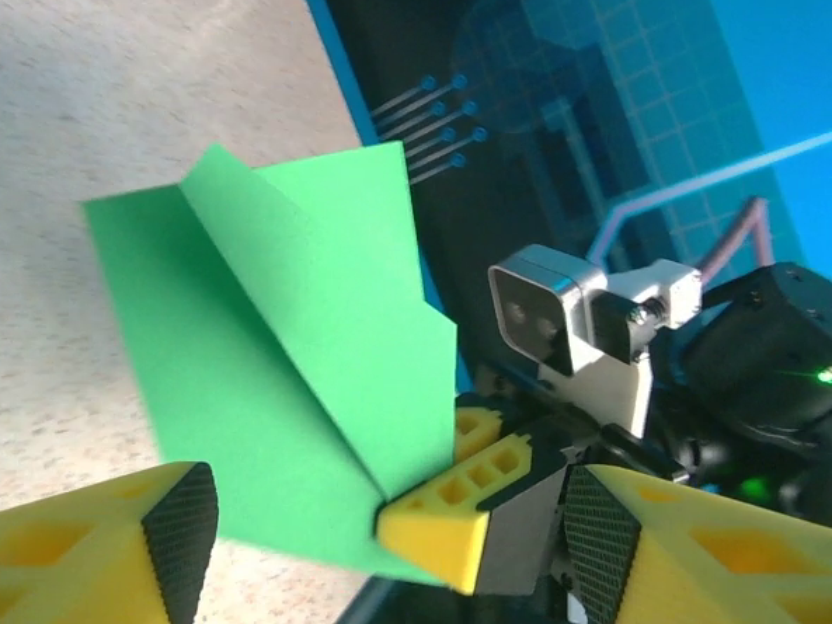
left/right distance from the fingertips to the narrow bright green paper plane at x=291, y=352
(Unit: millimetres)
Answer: 27 mm left
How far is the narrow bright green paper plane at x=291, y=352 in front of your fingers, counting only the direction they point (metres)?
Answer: Roughly 0.056 m
